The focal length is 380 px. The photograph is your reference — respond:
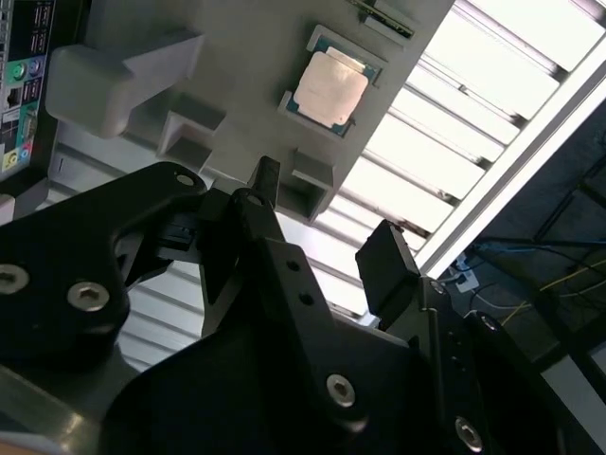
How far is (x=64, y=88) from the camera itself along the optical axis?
14.6cm

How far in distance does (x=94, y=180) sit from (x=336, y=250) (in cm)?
22.8

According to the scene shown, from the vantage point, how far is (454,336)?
3.69 inches

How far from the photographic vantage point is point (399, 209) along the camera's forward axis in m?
0.334

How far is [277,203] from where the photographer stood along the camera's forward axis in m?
0.293

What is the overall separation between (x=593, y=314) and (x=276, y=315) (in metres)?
1.831

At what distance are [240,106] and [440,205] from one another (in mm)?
190

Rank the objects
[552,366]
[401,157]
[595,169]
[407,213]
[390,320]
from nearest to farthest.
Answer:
1. [390,320]
2. [401,157]
3. [407,213]
4. [595,169]
5. [552,366]

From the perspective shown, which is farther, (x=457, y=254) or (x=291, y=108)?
(x=457, y=254)

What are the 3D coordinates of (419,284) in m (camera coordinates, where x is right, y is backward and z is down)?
(0.038, -0.119, 0.019)

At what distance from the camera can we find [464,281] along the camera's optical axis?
137.3 centimetres

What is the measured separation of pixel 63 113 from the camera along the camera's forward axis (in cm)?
15.1

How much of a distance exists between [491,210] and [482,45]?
5.43 inches

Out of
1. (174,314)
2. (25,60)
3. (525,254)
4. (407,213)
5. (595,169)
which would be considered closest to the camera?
(25,60)

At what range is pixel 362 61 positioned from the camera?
0.838 feet

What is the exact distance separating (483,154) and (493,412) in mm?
259

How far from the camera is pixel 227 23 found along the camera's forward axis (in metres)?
0.256

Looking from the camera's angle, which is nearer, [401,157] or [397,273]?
[397,273]

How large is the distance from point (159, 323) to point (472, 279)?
123.4cm

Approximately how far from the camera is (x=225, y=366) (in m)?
0.067

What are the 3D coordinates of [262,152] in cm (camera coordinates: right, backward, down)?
(-3.1, -30.3, -5.9)

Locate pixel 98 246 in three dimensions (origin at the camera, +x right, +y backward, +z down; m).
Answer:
(-0.039, -0.072, 0.004)

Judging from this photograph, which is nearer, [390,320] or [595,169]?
[390,320]
